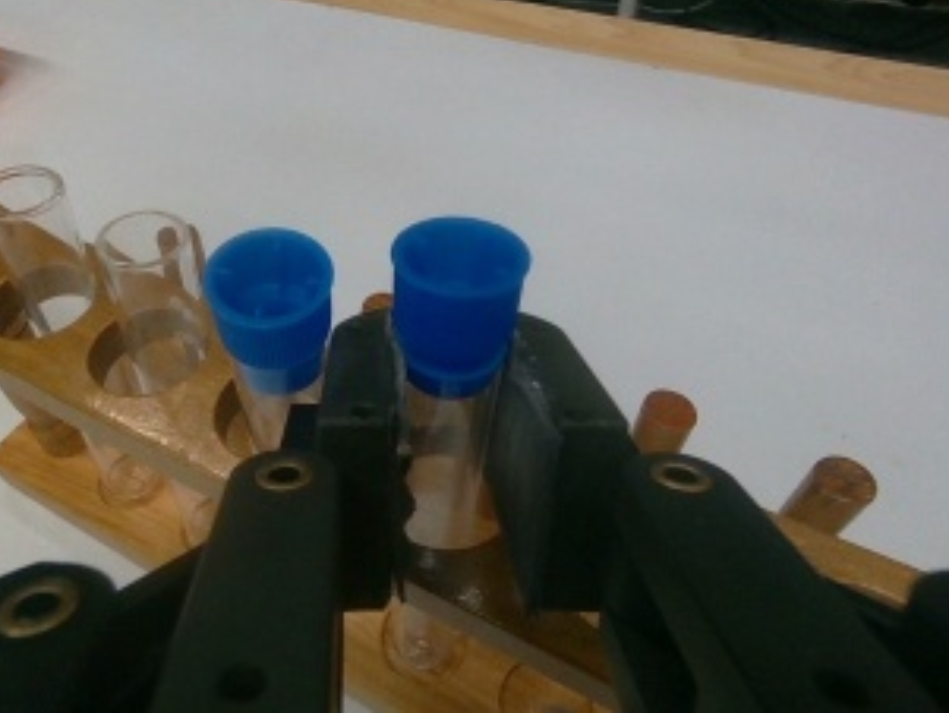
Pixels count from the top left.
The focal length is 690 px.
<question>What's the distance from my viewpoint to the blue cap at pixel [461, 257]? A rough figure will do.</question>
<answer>7 centimetres.</answer>
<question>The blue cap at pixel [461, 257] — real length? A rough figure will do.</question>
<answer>About 2 centimetres.</answer>
